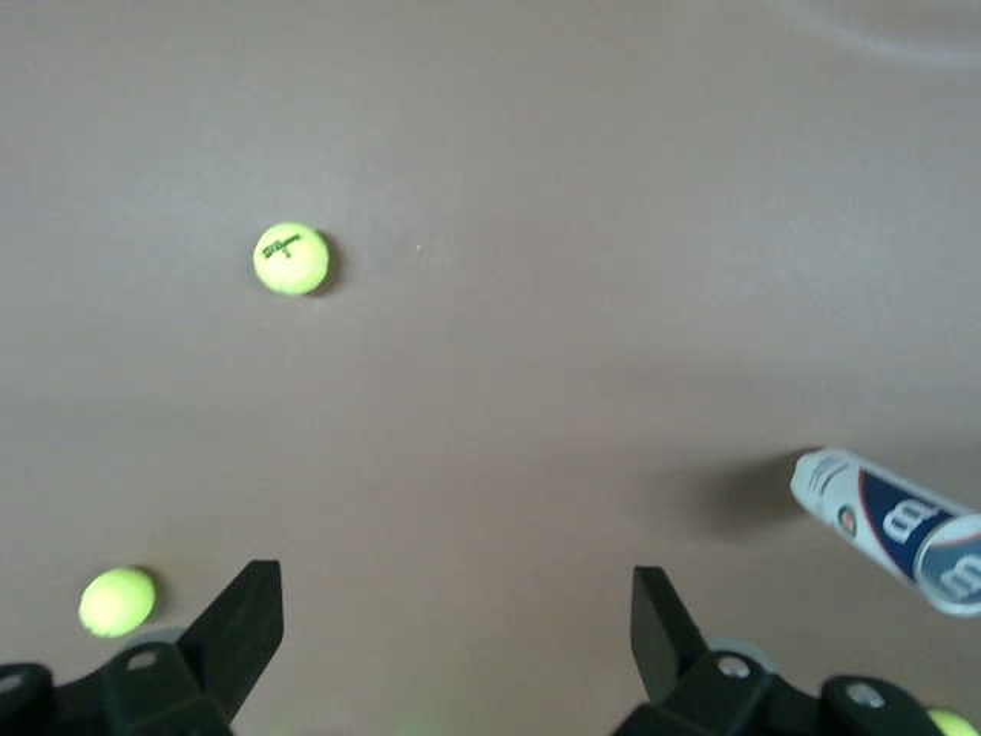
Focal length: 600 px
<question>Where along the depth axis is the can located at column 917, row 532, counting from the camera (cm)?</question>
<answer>45.0 cm.</answer>
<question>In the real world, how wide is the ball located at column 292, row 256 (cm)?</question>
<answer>7.0 cm.</answer>
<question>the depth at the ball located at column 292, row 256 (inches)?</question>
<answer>21.8 in.</answer>
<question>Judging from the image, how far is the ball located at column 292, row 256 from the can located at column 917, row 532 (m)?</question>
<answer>0.572 m.</answer>
